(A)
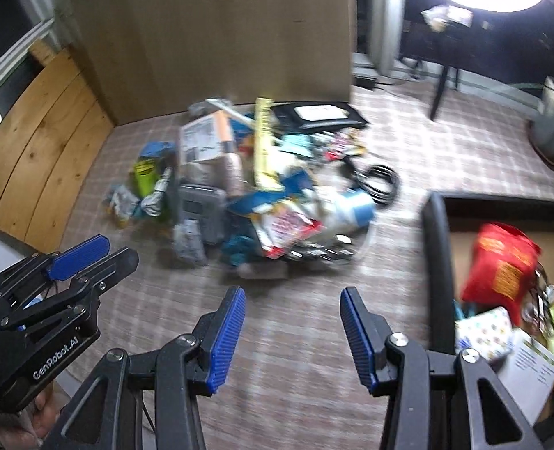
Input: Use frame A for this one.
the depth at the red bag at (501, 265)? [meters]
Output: The depth is 0.192m.
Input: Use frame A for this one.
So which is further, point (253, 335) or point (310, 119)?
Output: That would be point (310, 119).
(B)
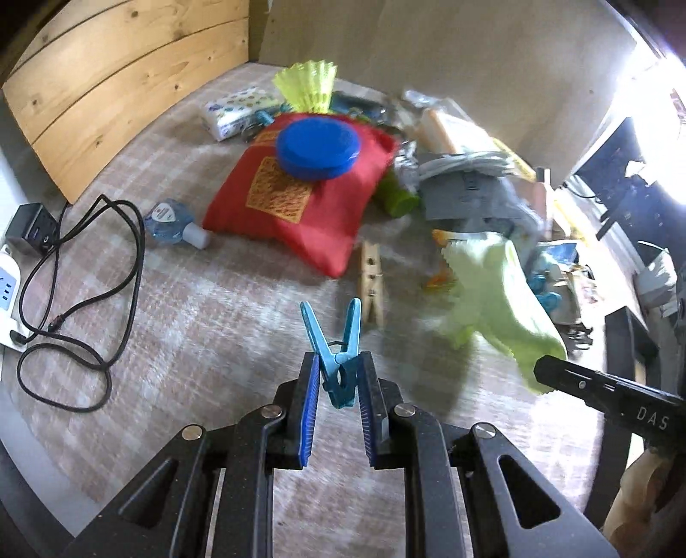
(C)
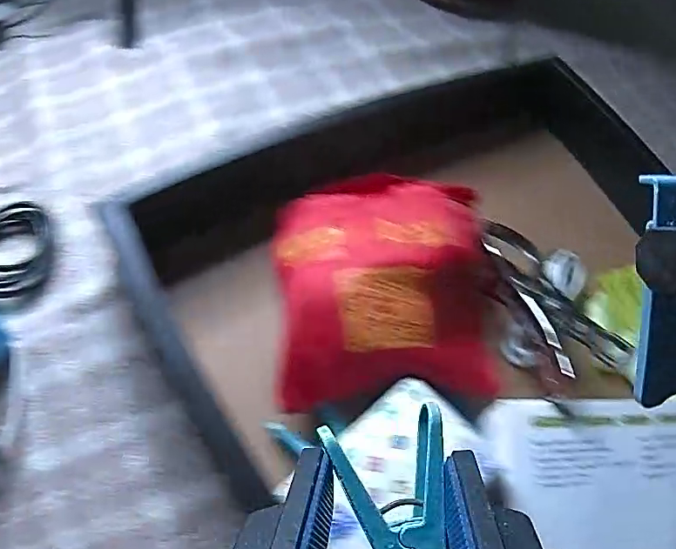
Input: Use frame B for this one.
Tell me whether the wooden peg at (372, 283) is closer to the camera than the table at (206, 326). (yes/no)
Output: no
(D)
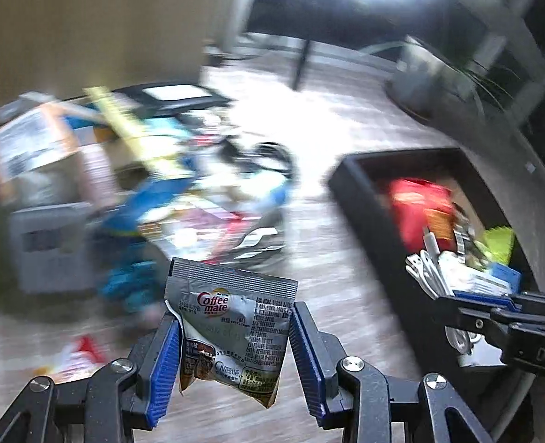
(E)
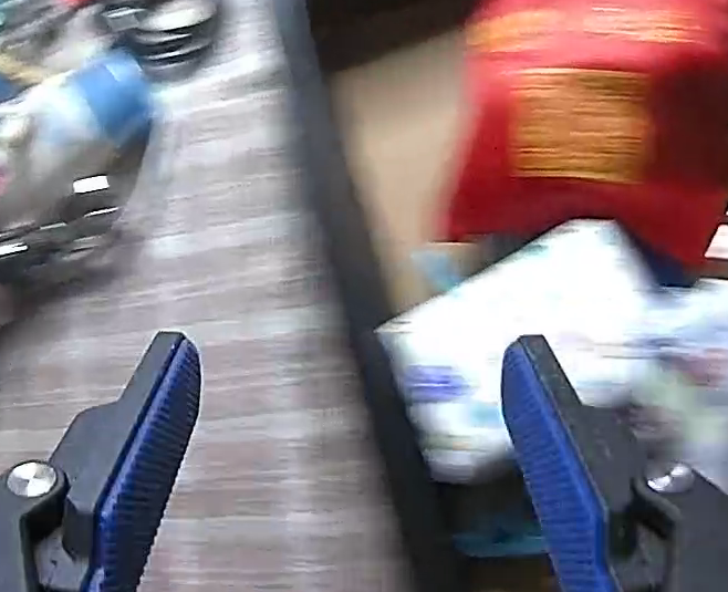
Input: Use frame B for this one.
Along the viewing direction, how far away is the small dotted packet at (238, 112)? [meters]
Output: The camera is 0.217m from the small dotted packet at (238, 112).
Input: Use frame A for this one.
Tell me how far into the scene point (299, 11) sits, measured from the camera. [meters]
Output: It's about 0.275m away.
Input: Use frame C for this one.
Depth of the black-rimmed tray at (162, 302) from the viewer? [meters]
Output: I'd estimate 0.216m.
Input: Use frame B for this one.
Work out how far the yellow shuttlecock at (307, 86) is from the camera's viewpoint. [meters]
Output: 0.205m, roughly.
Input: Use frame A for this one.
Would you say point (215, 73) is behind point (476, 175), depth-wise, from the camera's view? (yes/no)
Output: yes
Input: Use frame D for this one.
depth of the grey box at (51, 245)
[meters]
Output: Roughly 0.161m from the viewpoint.
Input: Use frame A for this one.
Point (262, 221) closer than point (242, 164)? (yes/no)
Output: yes
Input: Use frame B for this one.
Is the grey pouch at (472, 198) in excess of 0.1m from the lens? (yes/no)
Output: yes
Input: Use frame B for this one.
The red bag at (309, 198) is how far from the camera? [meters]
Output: That's 0.160m.
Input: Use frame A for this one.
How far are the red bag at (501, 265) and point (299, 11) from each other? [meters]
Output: Approximately 0.431m.
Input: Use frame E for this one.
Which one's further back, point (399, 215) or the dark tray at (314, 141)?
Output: Point (399, 215) is the farther one.
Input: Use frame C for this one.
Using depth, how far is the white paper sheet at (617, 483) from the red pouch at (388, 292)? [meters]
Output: Somewhere around 0.138m.
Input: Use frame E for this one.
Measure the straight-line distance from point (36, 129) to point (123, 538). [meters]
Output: ~0.242m
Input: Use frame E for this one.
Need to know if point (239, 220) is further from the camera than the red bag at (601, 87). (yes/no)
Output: yes
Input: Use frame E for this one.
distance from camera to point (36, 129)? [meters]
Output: Roughly 0.266m.
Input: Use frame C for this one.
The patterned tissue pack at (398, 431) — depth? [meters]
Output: 0.203m.
